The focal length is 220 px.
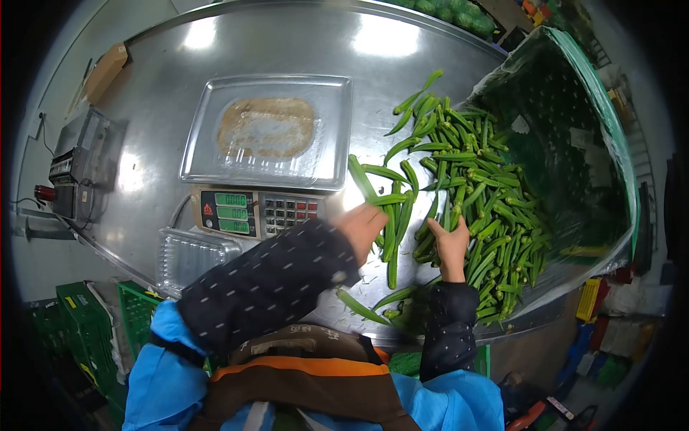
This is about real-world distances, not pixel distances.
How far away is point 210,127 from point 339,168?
28.9 centimetres

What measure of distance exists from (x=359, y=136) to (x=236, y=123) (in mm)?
284

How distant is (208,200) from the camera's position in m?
0.397

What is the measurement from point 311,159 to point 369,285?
0.299 metres

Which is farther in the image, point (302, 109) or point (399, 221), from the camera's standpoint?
point (399, 221)

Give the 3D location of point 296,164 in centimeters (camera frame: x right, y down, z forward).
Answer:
(-8.9, -8.2, 37.7)

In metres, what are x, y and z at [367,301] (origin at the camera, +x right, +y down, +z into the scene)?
(0.048, 0.206, 0.474)

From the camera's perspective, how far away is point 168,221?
1.438 ft

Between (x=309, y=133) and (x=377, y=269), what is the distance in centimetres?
32.1

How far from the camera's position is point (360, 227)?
0.288m

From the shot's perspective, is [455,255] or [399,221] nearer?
[455,255]

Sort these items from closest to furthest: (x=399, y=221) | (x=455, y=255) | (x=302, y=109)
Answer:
(x=455, y=255)
(x=302, y=109)
(x=399, y=221)

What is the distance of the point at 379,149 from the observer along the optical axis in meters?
0.513

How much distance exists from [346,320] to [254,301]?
0.319 m

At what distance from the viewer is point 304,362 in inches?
8.54

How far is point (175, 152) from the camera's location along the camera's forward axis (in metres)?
0.469

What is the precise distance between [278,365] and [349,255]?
0.530ft

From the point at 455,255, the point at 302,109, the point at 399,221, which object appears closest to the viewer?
the point at 455,255

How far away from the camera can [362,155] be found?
507 millimetres

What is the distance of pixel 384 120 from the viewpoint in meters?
0.522

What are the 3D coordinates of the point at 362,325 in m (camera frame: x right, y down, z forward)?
(0.036, 0.268, 0.465)

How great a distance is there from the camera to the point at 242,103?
0.380m
